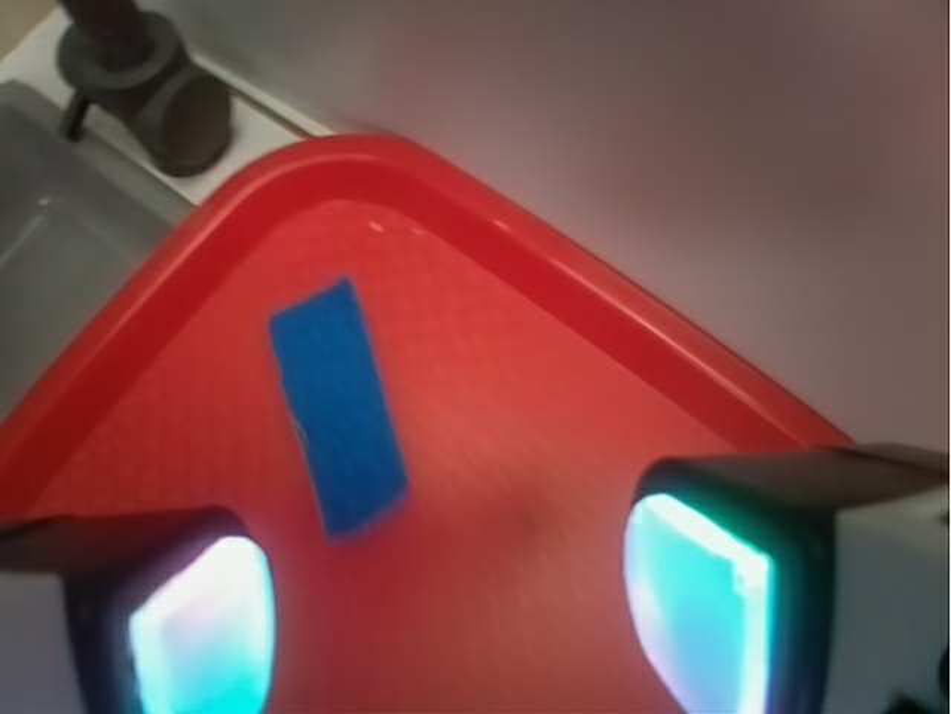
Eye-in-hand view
Query: If you measured the blue sponge with a tape, what would you get along its longest side?
Result: Based on the photo, the length of the blue sponge is estimated at 0.07 m.
Query: Tell me if the blue sponge would slide into a 0.039 m opening without touching the sides.
Result: yes
Query: depth of the blue sponge
Result: In camera coordinates, the blue sponge has a depth of 0.14 m.
